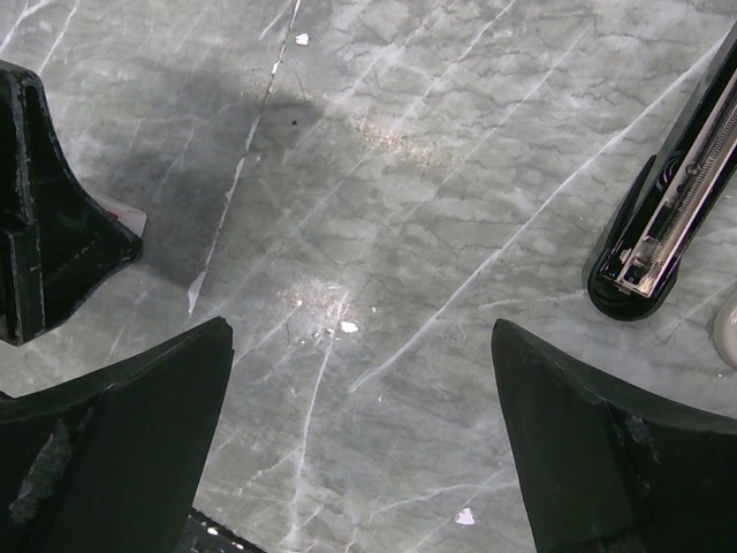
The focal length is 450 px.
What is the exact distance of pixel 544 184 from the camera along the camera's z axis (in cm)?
19.9

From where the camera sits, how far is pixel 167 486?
10.5 centimetres

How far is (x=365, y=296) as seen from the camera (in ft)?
0.724

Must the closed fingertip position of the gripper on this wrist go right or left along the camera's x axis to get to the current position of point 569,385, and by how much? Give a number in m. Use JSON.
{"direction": "right", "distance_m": 0.044}

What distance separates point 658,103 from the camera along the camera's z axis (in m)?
0.186

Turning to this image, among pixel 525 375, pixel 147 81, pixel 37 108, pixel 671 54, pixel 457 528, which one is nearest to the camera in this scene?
pixel 525 375

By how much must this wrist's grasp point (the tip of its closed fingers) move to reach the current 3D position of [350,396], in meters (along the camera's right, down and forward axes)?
(-0.008, 0.043, 0.076)

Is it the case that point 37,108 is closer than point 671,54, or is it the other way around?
point 37,108

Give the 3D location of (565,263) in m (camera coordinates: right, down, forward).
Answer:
(0.083, -0.005, 0.199)

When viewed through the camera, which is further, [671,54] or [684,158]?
[671,54]

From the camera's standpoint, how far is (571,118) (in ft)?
0.638

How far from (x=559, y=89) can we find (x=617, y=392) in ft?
0.503

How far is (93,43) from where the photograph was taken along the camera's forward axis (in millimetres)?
248

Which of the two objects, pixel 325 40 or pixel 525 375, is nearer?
pixel 525 375

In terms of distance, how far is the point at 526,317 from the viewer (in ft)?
0.669

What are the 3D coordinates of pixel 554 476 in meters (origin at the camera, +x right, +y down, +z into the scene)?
(0.038, 0.044, 0.097)

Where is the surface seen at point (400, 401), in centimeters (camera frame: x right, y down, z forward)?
(1.1, 6.2, 22.0)

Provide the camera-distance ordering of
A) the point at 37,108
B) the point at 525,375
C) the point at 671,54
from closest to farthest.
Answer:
1. the point at 525,375
2. the point at 37,108
3. the point at 671,54

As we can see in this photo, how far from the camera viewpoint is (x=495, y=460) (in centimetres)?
21.1

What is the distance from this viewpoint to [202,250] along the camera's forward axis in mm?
240

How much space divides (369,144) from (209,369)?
0.132m

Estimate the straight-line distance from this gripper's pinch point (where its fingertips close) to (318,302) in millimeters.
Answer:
81

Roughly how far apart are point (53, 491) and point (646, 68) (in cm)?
23.3

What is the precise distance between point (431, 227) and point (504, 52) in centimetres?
8.4

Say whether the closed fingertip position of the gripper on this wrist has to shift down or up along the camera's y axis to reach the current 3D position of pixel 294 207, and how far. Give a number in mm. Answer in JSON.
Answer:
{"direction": "up", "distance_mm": 51}

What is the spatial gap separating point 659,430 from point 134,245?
0.799 ft
